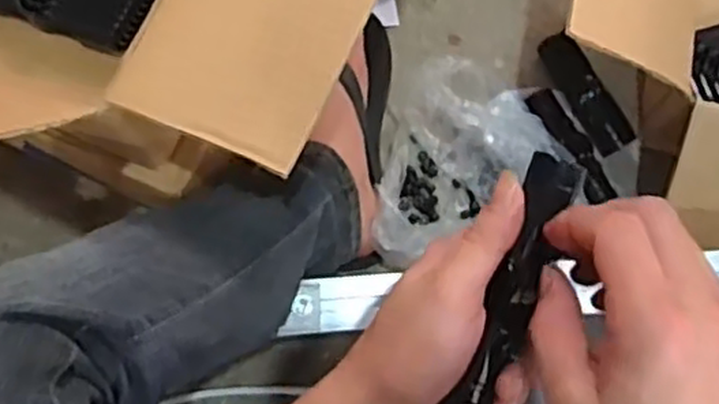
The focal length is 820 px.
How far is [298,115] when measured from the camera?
0.509 metres

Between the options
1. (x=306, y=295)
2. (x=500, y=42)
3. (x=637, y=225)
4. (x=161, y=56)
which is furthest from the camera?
(x=500, y=42)

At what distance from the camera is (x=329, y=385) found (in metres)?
0.369

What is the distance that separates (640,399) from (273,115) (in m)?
0.290

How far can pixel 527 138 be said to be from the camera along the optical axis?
757 mm

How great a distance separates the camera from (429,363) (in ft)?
1.148

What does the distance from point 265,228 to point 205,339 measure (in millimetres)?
111

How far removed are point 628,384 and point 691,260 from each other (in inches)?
2.24

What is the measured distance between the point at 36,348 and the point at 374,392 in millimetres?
177

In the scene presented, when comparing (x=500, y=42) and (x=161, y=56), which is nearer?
(x=161, y=56)

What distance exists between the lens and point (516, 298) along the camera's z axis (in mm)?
370

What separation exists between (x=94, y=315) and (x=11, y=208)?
0.417 m

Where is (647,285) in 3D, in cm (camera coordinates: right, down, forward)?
(10.9, 3.1, 30.9)

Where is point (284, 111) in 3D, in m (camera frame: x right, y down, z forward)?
(-0.047, -0.058, 0.511)

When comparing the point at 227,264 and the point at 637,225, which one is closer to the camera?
the point at 637,225

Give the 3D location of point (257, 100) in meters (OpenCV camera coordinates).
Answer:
(-0.065, -0.065, 0.517)

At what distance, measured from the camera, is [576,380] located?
1.071 feet

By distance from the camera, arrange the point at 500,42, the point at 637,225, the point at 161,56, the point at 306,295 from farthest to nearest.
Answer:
1. the point at 500,42
2. the point at 306,295
3. the point at 161,56
4. the point at 637,225

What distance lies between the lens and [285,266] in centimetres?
59.3

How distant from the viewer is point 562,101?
0.799 metres

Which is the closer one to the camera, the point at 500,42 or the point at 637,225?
the point at 637,225

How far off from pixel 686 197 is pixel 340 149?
0.302 m

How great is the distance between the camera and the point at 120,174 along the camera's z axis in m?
0.685
